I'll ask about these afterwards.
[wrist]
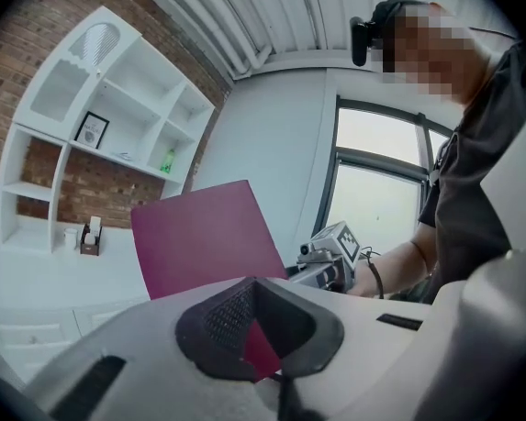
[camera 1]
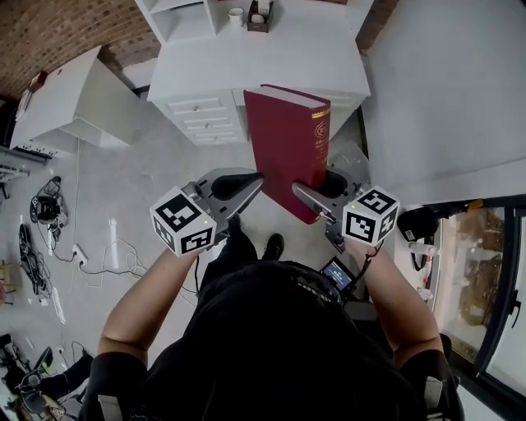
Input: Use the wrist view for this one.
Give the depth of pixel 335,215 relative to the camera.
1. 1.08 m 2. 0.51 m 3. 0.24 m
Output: 1
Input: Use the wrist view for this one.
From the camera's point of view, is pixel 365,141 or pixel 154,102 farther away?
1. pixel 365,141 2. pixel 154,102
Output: 1
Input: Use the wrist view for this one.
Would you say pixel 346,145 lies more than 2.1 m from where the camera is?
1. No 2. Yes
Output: 1
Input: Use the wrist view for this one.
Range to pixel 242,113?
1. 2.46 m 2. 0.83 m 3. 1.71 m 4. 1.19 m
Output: 4
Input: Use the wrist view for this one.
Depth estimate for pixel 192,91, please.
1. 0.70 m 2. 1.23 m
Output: 1
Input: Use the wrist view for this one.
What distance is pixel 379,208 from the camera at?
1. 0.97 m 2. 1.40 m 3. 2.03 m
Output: 1
